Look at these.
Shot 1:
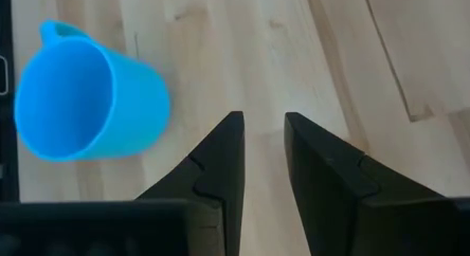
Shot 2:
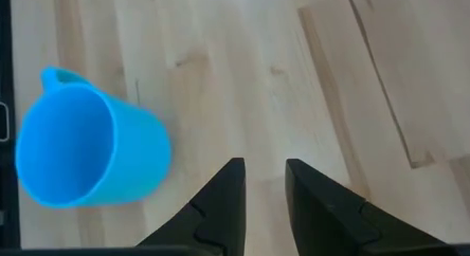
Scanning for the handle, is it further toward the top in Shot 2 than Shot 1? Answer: no
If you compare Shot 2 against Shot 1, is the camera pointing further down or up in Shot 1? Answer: down
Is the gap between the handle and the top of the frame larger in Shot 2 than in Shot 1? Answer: yes
